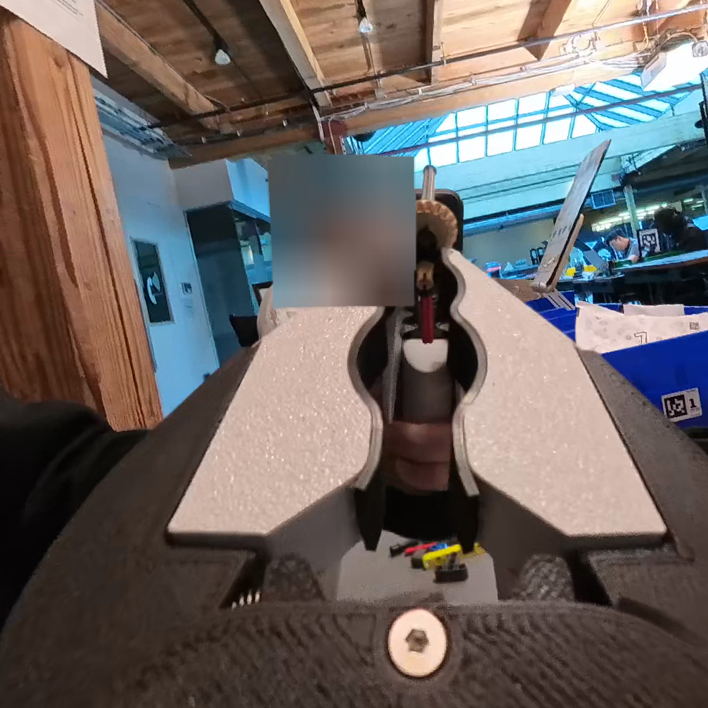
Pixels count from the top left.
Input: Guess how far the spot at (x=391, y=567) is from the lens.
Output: 399 mm.
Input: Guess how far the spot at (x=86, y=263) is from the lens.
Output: 856 mm.
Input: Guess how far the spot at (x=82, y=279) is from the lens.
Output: 842 mm.
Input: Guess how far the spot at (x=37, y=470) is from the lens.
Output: 381 mm.
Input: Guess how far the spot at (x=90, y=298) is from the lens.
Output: 854 mm.
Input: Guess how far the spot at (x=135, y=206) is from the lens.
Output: 4741 mm.
